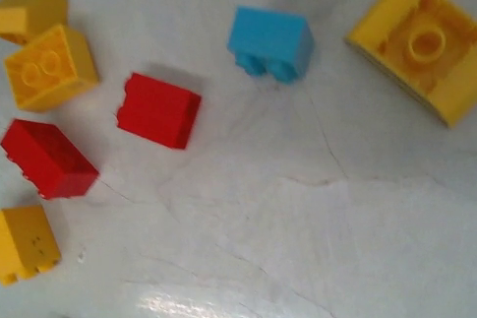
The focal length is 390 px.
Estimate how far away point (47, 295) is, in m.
0.26
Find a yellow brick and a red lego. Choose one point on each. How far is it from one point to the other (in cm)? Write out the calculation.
Yellow brick: at (14, 240), depth ~ 22.9 cm
Red lego: at (158, 109), depth ~ 20.5 cm
Difference across the image ~ 11.5 cm
Depth difference = 22.9 - 20.5 = 2.4 cm
Distance = sqrt(difference across the image**2 + depth difference**2) = sqrt(11.5**2 + 2.4**2) = 11.7 cm
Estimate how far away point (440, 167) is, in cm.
17.6
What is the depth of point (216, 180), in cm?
21.4
